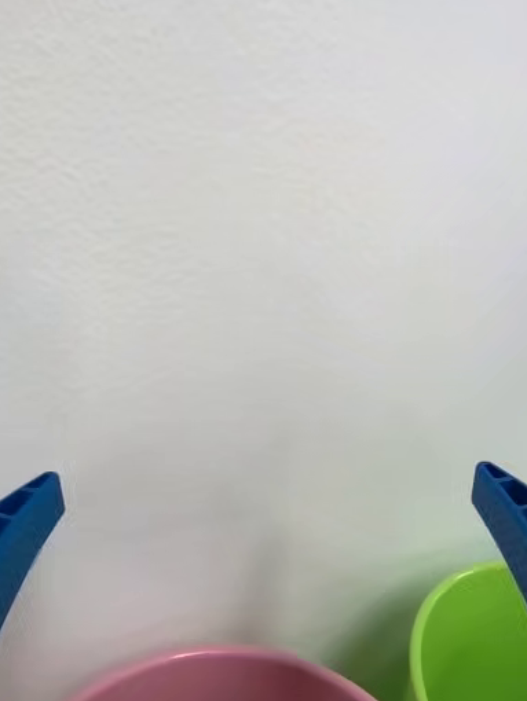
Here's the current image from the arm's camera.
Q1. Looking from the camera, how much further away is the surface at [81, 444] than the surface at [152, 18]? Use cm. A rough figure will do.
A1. 3

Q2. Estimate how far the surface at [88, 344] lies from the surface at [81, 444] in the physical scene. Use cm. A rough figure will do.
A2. 4

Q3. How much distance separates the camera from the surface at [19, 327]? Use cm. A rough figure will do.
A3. 18

